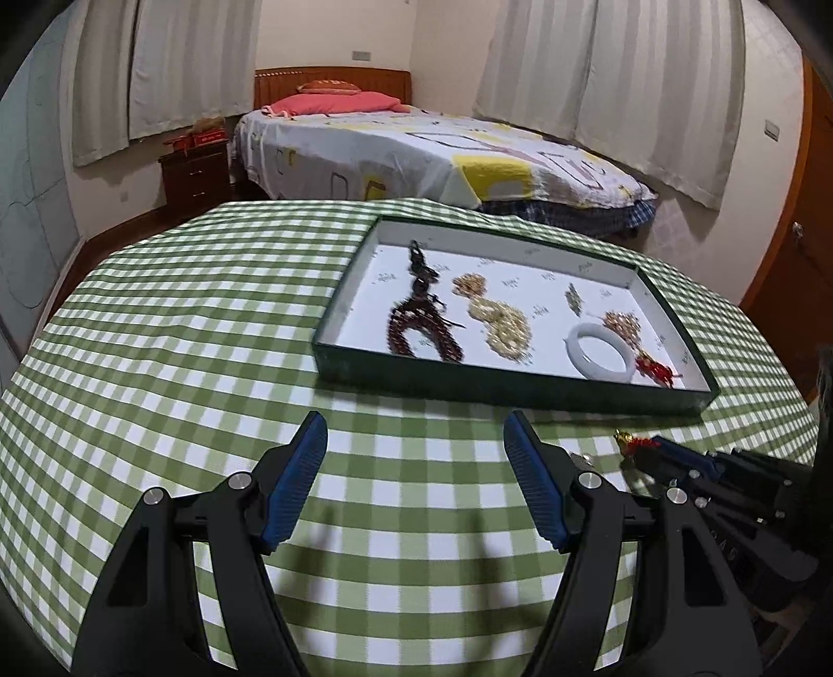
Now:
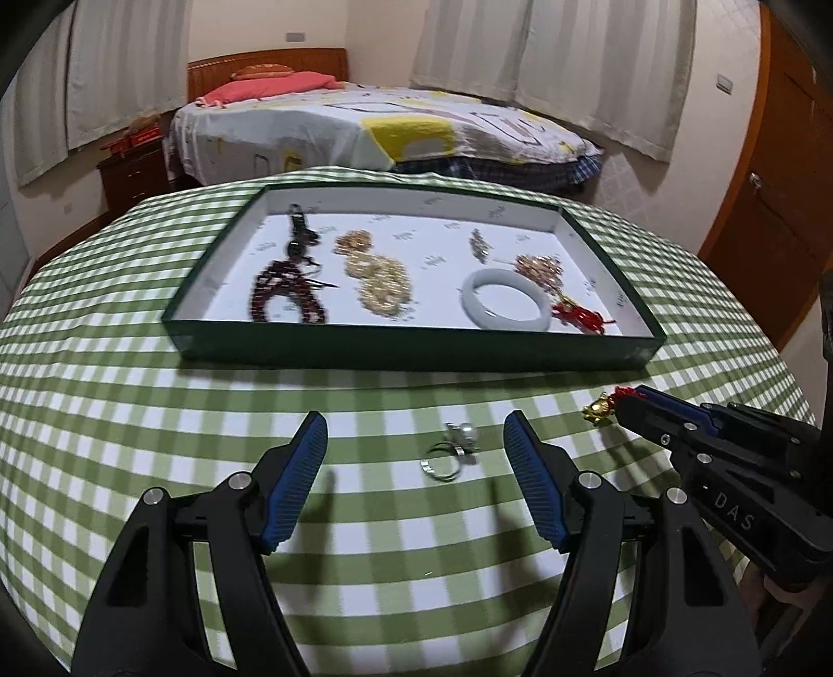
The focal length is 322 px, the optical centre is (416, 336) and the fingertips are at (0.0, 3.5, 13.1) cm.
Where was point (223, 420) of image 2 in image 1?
[374, 443]
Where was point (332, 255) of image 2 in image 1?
[453, 296]
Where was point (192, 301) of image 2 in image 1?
[332, 325]
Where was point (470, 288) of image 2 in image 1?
[575, 340]
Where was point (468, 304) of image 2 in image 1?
[573, 354]
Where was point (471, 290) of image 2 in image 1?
[575, 342]
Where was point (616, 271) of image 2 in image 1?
[681, 328]
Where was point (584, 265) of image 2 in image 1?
[655, 322]
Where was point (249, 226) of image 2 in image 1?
[367, 254]
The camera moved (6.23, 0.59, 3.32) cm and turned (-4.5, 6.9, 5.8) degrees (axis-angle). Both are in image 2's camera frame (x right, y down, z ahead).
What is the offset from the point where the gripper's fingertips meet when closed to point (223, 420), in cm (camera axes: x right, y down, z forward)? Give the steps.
Match in image 1: (374, 443)
Lens distortion: too large to triangulate
Depth: about 14.3 cm
Right of the camera: about -10.2 cm
Down from the camera: about 4.4 cm
From the fingertips = (right, down, depth) - fingertips = (-10.2, 4.4, 14.3) - (0.0, 3.5, 13.1) = (-10.2, 0.9, 1.2) cm
Between the fingers? no
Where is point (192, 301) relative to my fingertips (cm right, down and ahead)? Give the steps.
Match in image 1: (332, 325)
Lens distortion: too large to triangulate
Depth: about 17.3 cm
Right of the camera: about -14.8 cm
Down from the camera: about -2.3 cm
From the fingertips = (right, down, depth) - fingertips = (-14.8, -2.3, 17.3) - (0.0, 3.5, 13.1) = (-14.8, -5.8, 4.2) cm
Between the fingers? no
